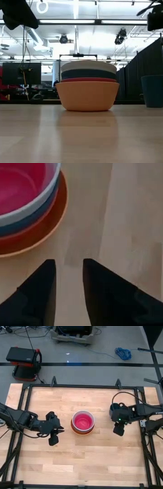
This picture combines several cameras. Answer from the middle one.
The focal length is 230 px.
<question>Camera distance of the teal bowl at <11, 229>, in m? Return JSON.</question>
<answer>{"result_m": 0.214}</answer>
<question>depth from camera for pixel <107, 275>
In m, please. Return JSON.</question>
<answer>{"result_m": 0.089}</answer>
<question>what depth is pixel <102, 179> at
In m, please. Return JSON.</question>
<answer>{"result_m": 0.385}</answer>
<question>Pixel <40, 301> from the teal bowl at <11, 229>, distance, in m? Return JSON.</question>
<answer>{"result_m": 0.161}</answer>
